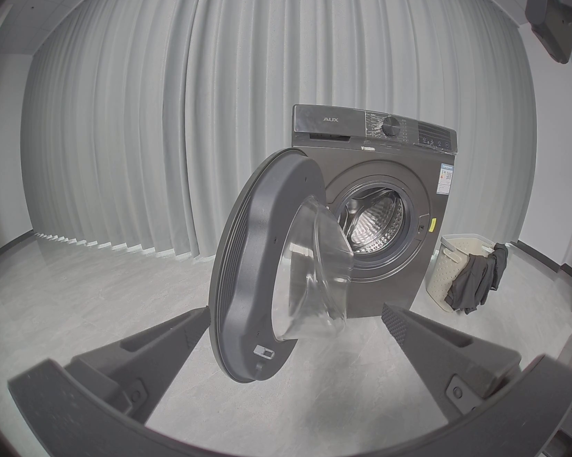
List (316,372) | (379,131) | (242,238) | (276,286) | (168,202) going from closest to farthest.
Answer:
(242,238), (276,286), (379,131), (316,372), (168,202)

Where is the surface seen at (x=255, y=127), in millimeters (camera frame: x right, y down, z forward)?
(-182, -578, 934)

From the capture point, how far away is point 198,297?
882 mm

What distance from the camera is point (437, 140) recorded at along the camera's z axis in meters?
0.439

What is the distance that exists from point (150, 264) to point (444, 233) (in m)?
2.305

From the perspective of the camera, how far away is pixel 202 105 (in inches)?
33.72

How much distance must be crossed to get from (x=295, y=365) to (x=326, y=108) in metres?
0.865

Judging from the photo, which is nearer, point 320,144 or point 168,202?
point 320,144

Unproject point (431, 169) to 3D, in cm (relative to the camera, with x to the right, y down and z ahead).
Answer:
(49.4, -19.6, 48.3)

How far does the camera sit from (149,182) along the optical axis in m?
1.025

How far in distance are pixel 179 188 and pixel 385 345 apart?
1.404 metres

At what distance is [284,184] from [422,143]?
54.4 centimetres

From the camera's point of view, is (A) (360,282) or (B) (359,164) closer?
(B) (359,164)

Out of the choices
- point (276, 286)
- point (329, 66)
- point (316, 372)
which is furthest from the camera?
point (329, 66)

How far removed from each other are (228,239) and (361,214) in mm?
822

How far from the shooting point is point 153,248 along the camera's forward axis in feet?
4.095

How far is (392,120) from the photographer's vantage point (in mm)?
429

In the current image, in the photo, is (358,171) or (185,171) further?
(185,171)

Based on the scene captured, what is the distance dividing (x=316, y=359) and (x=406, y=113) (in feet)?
4.612

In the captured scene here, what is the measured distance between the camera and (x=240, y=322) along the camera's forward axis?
17.7 centimetres

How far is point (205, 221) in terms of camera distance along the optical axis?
1.139m

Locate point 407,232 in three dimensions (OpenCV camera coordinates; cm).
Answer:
(45.2, 1.8, 58.6)

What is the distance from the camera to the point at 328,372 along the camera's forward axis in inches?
21.17
